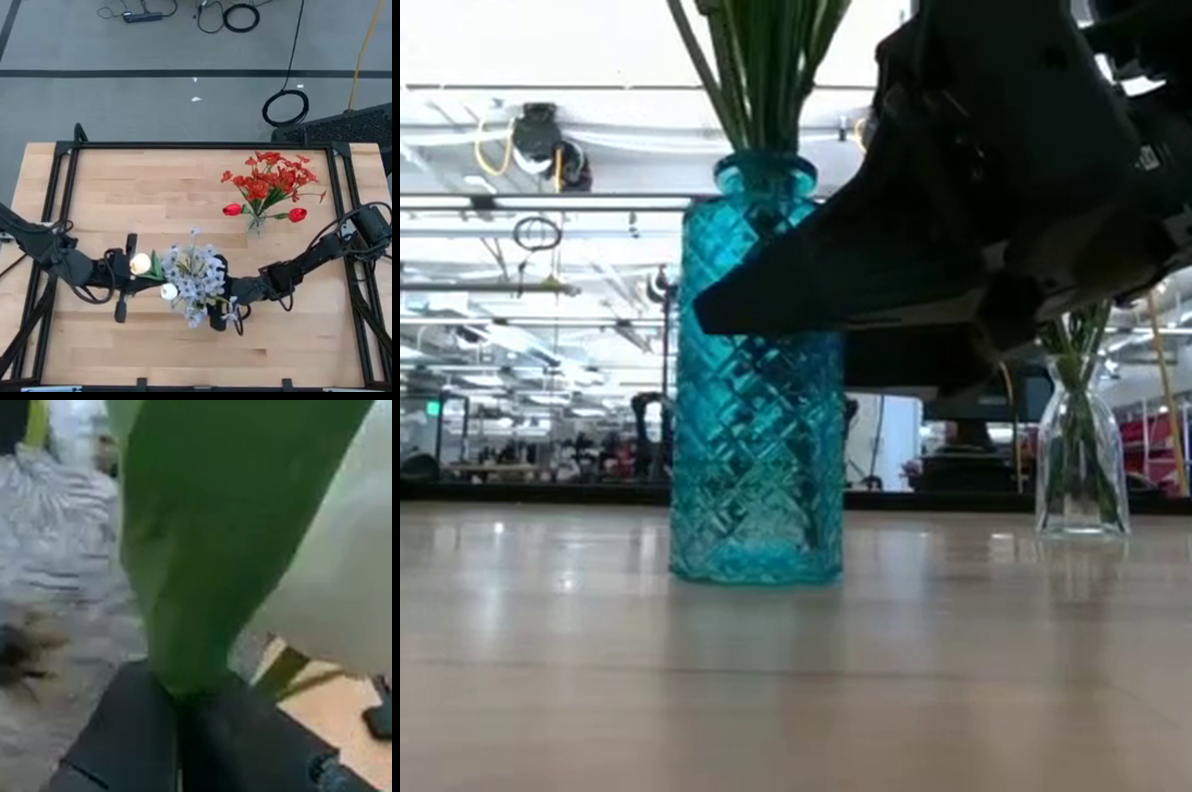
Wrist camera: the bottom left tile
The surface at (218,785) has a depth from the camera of 3.2 inches.
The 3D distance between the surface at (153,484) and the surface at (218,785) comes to 1.3 inches.
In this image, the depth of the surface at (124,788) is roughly 2.8 inches.
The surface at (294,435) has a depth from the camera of 3.2 inches.
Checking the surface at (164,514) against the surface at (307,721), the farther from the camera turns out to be the surface at (307,721).
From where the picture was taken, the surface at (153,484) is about 3.4 inches away.
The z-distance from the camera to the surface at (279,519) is 3.5 inches.
